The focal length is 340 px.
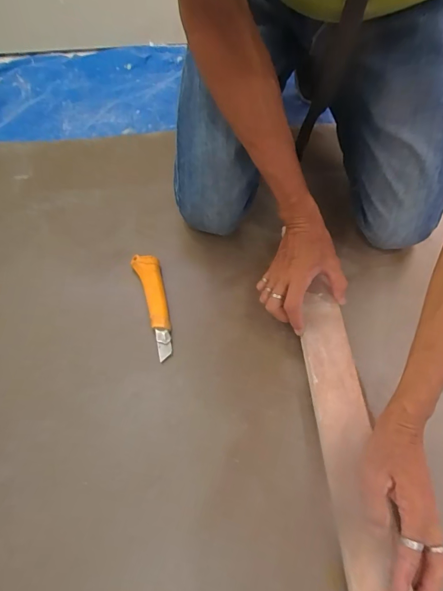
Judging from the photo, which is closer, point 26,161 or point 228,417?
point 228,417

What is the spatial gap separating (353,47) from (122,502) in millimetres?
588

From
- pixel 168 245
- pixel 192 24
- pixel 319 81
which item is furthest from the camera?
pixel 168 245

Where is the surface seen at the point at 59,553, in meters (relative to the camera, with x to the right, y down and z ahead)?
(-0.169, 0.270, 0.357)

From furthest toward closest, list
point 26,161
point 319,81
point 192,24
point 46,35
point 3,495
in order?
point 46,35, point 26,161, point 319,81, point 3,495, point 192,24

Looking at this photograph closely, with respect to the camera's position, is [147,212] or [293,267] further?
[147,212]

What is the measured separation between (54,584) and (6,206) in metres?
0.549

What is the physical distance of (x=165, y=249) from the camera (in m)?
0.556

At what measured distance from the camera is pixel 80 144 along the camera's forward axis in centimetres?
70.5

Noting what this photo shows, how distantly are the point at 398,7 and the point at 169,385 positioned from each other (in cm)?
50.9

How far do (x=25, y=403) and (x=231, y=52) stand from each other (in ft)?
1.565

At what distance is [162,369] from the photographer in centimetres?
45.3

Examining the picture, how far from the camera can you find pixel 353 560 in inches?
13.41

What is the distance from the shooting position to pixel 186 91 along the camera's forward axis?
0.459 meters

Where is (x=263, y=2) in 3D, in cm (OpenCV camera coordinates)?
(5.0, -35.2, 41.1)

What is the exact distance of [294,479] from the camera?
1.265ft

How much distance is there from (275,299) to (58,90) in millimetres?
762

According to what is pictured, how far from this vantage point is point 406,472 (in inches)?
13.00

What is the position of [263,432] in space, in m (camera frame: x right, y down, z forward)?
(0.051, 0.166, 0.416)

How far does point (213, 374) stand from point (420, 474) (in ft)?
0.810

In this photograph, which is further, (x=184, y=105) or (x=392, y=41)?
(x=184, y=105)

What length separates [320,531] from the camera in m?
0.360

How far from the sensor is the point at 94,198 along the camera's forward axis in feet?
2.030
